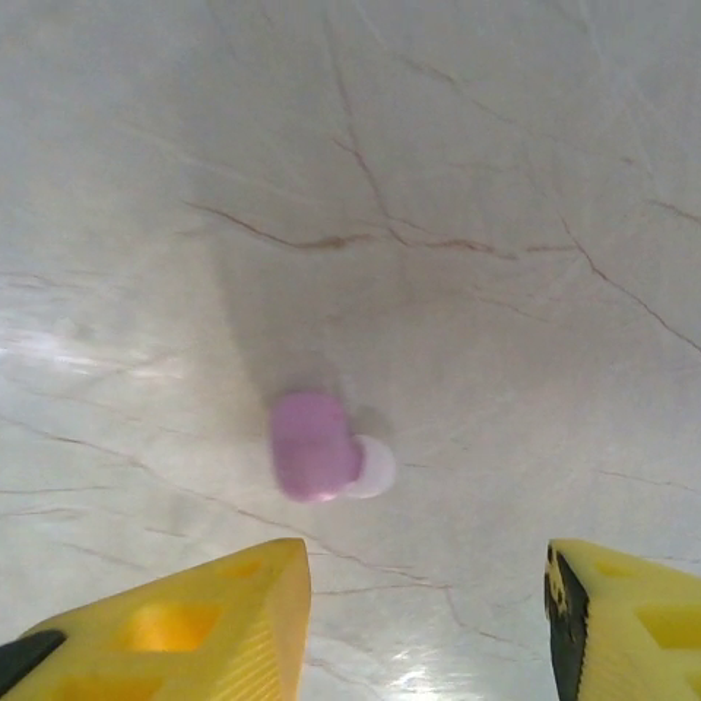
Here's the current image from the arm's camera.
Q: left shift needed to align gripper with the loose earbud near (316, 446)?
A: Yep
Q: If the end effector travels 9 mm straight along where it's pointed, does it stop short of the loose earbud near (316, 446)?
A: Yep
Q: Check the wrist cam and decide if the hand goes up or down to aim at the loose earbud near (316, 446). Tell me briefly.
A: Head up to aim at the loose earbud near (316, 446).
